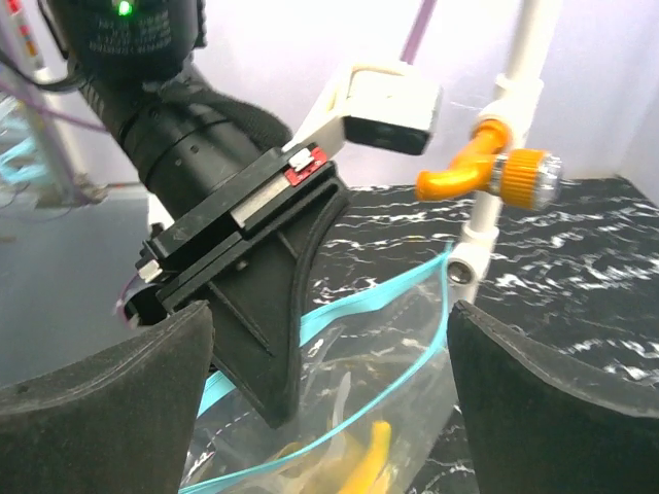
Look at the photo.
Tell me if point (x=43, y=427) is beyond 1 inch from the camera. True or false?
True.
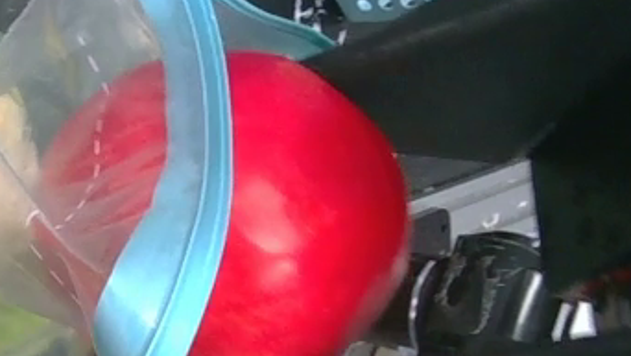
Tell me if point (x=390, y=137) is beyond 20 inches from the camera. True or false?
False.
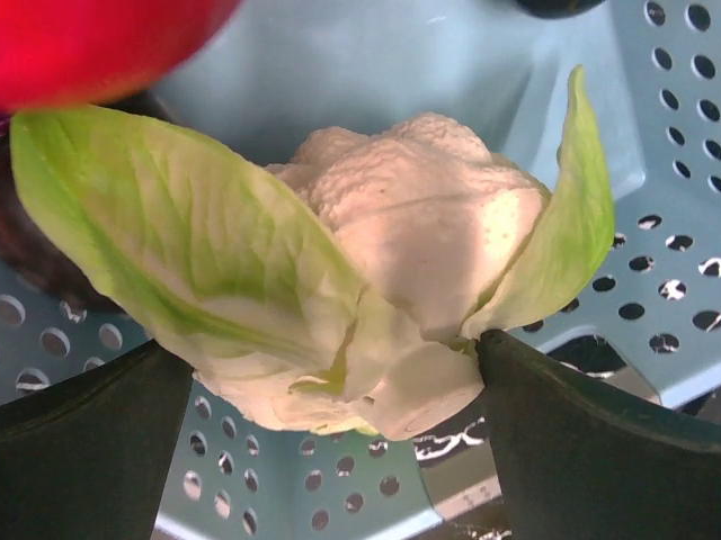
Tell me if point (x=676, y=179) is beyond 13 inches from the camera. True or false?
False.
